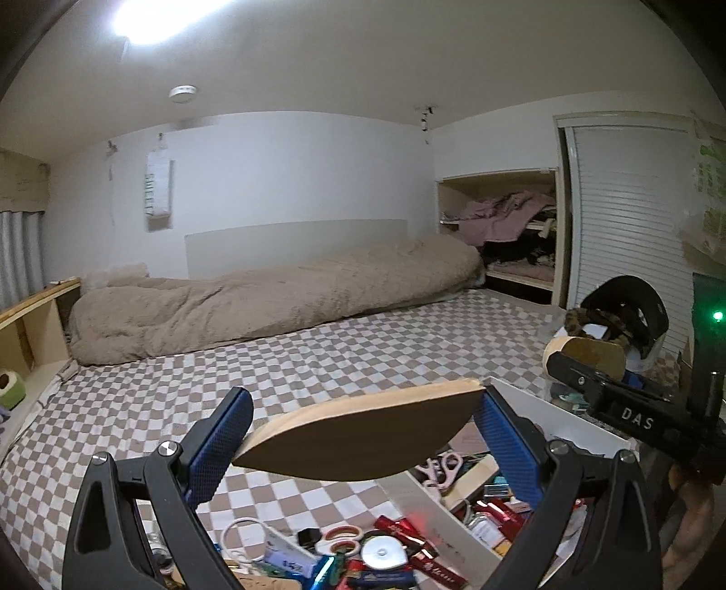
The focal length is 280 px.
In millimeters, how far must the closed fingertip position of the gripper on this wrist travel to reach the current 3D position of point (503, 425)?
70

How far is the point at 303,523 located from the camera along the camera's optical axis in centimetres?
31.5

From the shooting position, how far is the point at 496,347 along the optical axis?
0.79m

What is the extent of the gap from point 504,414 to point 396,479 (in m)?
0.30

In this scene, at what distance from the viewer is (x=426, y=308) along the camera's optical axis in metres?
1.16

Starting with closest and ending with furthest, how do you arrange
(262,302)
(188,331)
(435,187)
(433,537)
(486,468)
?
1. (433,537)
2. (486,468)
3. (188,331)
4. (262,302)
5. (435,187)

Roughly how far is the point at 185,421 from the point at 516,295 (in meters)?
1.44

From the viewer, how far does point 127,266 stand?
88.6 cm

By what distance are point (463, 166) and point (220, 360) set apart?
1454mm

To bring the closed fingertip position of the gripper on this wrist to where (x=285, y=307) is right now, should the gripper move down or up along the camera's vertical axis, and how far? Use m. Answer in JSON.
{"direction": "up", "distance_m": 0.049}

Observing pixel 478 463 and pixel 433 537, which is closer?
pixel 433 537

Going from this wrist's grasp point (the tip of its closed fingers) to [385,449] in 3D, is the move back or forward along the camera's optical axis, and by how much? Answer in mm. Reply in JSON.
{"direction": "back", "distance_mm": 33}

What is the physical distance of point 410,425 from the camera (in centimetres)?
9.4

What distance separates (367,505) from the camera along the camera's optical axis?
1.145 ft

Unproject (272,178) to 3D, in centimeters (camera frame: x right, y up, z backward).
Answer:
(-40.6, 61.1, -113.4)

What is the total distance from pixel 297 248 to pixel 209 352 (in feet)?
2.12

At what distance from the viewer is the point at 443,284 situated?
1203mm

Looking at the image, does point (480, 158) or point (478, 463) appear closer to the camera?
point (478, 463)

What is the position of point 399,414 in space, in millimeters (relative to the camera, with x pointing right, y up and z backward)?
(14, -35, -91)

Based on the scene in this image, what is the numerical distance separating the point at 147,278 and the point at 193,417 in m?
0.71

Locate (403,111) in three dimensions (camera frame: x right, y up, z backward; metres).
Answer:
(0.221, 1.022, -1.151)

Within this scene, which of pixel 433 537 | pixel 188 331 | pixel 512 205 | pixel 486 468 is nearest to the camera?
pixel 433 537

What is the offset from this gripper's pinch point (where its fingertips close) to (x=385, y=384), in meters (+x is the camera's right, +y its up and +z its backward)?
(0.062, -0.147, -0.545)

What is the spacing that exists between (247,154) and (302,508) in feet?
4.29

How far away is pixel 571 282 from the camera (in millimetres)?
919

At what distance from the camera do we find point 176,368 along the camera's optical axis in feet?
2.43

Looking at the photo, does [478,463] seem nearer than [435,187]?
Yes
